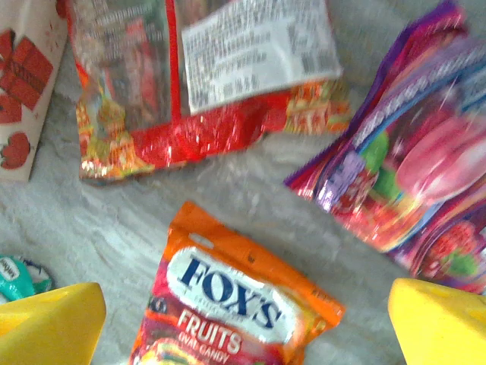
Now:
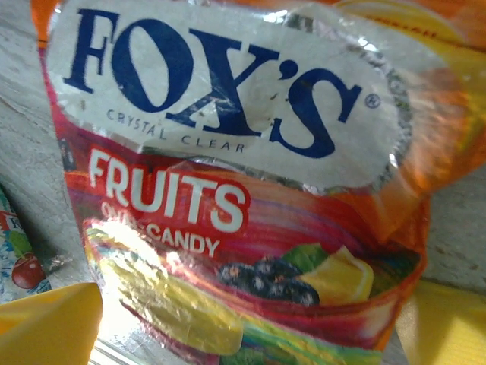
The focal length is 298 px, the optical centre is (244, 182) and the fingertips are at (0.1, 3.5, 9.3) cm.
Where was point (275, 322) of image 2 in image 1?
out of view
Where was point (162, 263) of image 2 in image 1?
out of view
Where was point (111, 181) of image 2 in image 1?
[190, 324]
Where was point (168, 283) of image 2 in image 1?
out of view
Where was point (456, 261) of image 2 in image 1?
out of view
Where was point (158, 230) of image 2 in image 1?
[205, 348]
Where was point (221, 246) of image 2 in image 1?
[229, 358]
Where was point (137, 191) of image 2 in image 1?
[201, 330]
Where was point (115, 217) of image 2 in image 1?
[185, 340]
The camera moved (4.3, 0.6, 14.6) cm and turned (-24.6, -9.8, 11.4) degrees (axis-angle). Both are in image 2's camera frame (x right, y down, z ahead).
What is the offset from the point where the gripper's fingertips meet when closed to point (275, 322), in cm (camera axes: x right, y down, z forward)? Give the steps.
In image 1: out of view, so can't triangulate
Depth by eye ~ 7.8 cm
Right of the camera = (x - centre x) * depth / focal length = (275 - 244) * 7.8 / 298 = 0.8 cm
Down from the camera = (y - centre y) * depth / focal length = (322 - 182) * 7.8 / 298 = 3.7 cm
Offset = (right, down, depth) - fingertips = (0.8, 3.7, 7.8) - (0.1, 3.5, 9.3) = (0.7, 0.2, -1.5) cm
Between the fingers? yes
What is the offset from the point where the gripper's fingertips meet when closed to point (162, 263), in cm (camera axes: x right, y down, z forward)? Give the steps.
In image 1: out of view, so can't triangulate
Depth by eye ~ 8.3 cm
Right of the camera = (x - centre x) * depth / focal length = (162 - 244) * 8.3 / 298 = -2.3 cm
Down from the camera = (y - centre y) * depth / focal length = (263 - 182) * 8.3 / 298 = 2.3 cm
Offset = (right, down, depth) - fingertips = (-2.3, 2.3, 8.3) - (0.1, 3.5, 9.3) = (-2.4, -1.2, -1.0) cm
Between the fingers? maybe
